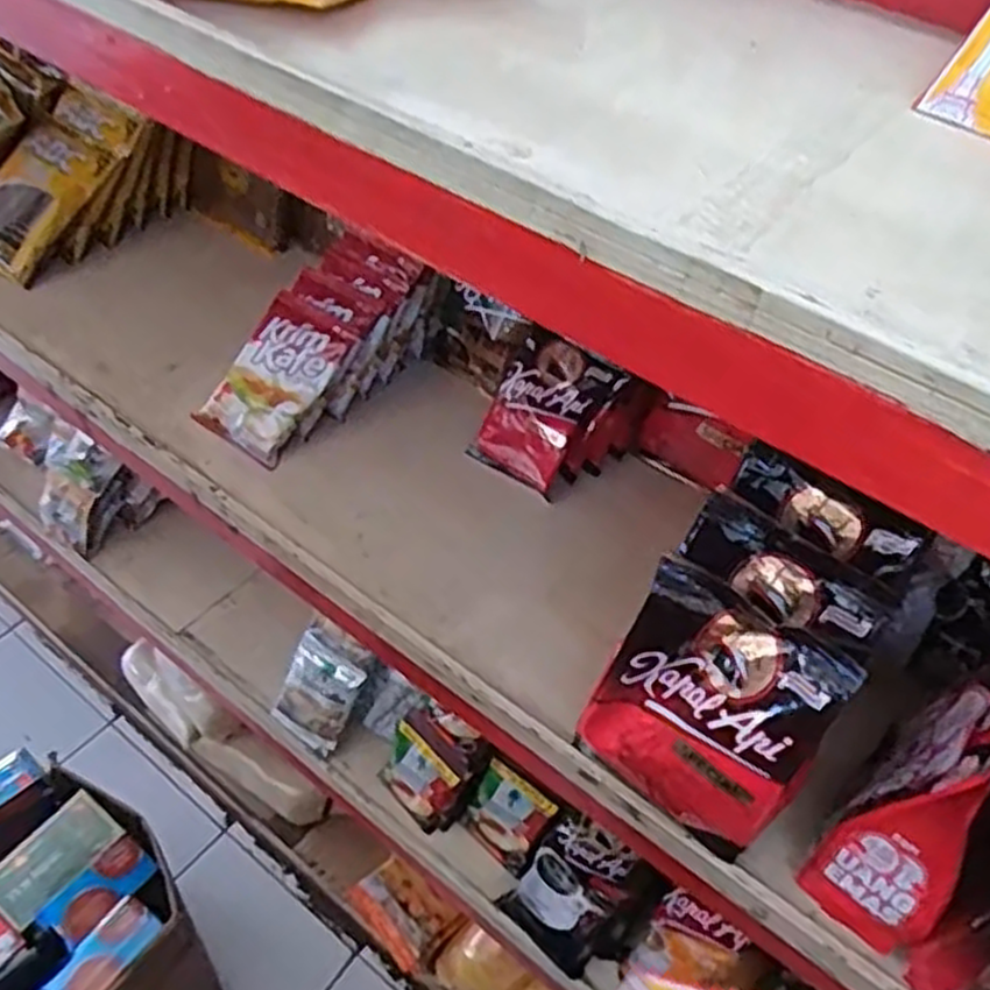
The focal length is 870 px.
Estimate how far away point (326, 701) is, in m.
0.985
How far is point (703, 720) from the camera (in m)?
0.519
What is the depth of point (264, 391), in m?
0.799
